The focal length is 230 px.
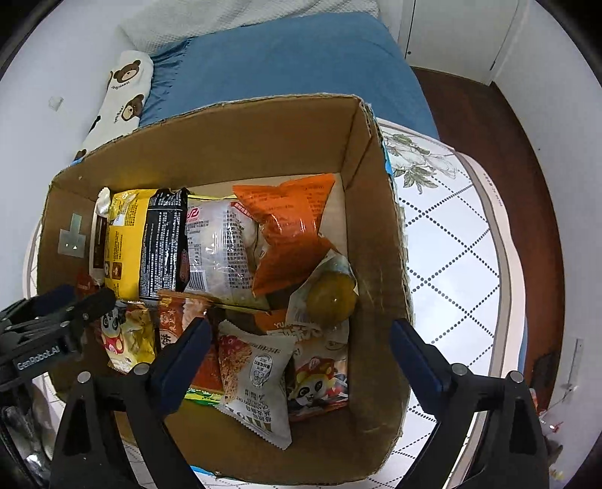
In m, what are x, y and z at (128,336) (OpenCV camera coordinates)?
(-0.161, 0.076, 0.169)

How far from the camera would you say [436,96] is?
1.107m

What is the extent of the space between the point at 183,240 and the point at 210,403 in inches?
6.71

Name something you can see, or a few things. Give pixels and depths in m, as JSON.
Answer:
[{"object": "orange bag", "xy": [290, 233], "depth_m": 0.177}, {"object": "oat cookie pack", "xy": [256, 376], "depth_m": 0.162}]

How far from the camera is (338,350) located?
19.9 cm

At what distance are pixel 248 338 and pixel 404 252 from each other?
0.139 m

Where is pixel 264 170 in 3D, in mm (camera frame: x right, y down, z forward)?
(-36, -86, 229)

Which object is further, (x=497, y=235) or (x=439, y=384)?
(x=497, y=235)

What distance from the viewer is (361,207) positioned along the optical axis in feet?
0.585

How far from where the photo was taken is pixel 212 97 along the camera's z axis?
0.938 metres

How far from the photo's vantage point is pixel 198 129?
156 mm

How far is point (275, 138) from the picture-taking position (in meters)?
0.177

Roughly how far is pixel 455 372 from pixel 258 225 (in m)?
0.187

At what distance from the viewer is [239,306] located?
0.206m

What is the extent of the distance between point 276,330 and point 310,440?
0.106 meters

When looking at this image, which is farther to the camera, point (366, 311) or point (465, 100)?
point (465, 100)

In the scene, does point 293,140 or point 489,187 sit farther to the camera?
point 489,187

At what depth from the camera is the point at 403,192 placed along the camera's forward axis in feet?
0.765
